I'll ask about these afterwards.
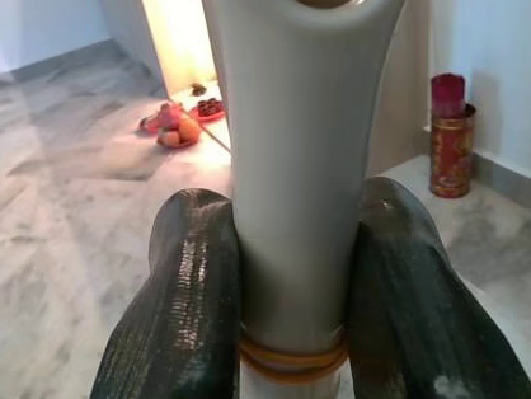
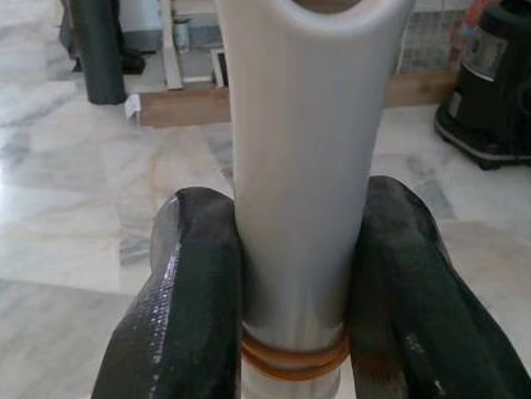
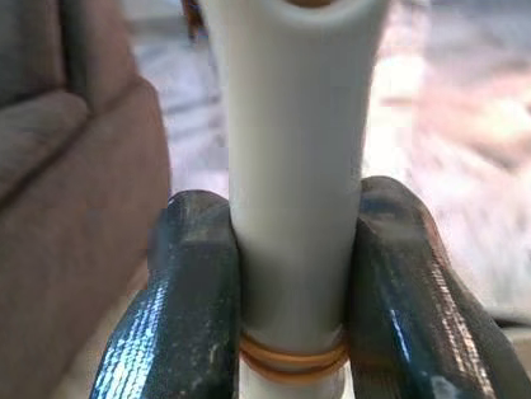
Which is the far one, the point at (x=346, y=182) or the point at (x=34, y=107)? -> point at (x=34, y=107)
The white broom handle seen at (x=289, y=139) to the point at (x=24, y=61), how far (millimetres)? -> 920
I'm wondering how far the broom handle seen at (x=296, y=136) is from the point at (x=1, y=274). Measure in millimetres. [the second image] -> 1202
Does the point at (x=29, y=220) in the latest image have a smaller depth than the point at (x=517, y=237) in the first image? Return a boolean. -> True
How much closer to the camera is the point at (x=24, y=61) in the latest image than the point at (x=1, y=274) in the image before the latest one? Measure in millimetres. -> 248
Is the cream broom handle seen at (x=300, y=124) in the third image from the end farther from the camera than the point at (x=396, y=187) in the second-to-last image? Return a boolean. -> False
